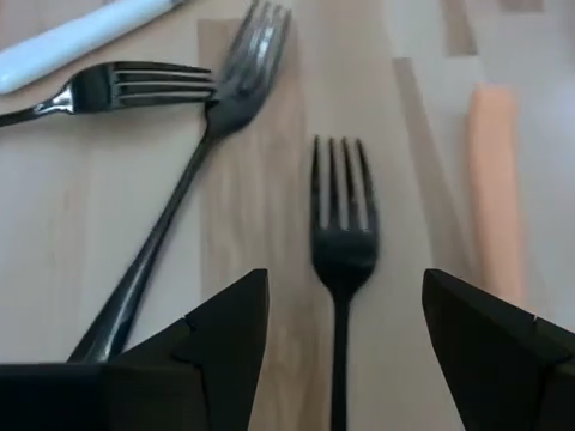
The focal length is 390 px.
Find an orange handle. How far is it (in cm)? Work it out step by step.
Pixel: (496, 190)
Endpoints: (471, 197), (517, 194)
Span in pixels = √((517 - 471)² + (197 - 194)²) = 46 px
Actual span ≈ 1.8 cm
Depth = focal length × actual span / span in pixels = 390 × 1.8 / 46 = 15.3 cm
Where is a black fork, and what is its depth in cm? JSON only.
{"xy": [342, 259], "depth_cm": 13.9}
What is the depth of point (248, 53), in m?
0.17
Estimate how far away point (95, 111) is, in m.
0.14
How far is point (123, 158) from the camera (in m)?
0.15
